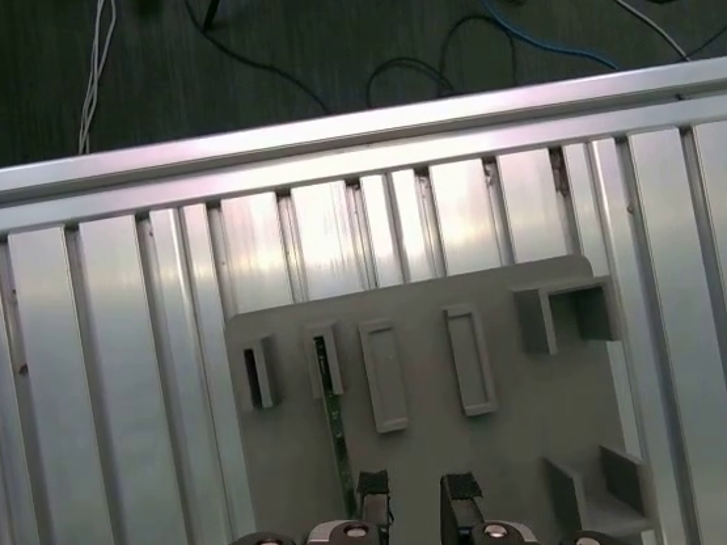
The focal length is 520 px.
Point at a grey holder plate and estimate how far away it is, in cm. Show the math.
Location: (541, 408)
Endpoints: (249, 474), (615, 409)
Size in pixels = √((615 − 249)² + (474 − 409)²) = 372 px
True size ≈ 20.5 cm
Distance from the camera = focal length × true size ÷ size in pixels = 520 × 20.5 ÷ 372 = 28.7 cm
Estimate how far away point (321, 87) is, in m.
1.126
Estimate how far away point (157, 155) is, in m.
0.288
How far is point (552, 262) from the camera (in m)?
0.292
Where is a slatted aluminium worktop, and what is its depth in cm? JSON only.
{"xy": [123, 367], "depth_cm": 28.6}
